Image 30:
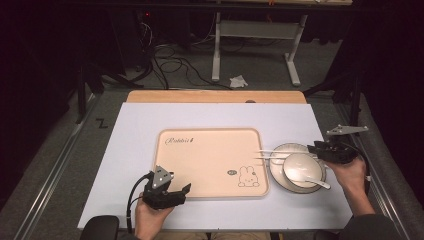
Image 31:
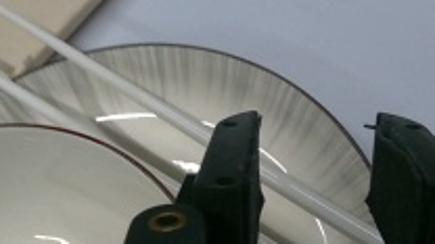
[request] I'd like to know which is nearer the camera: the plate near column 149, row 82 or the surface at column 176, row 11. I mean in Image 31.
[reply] plate near column 149, row 82
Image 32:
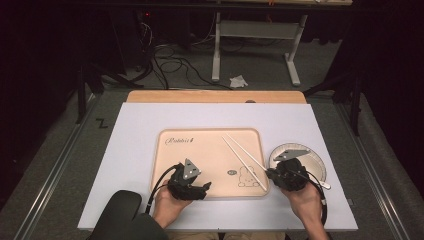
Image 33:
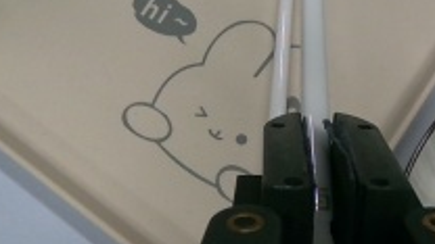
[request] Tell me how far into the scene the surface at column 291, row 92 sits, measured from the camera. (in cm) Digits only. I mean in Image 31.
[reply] 17.3
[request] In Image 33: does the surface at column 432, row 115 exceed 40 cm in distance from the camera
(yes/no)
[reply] no
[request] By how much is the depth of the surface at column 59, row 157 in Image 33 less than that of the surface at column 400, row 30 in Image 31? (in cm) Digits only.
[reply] 3.1
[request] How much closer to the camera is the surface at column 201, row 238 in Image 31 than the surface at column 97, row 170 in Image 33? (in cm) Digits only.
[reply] 11.7
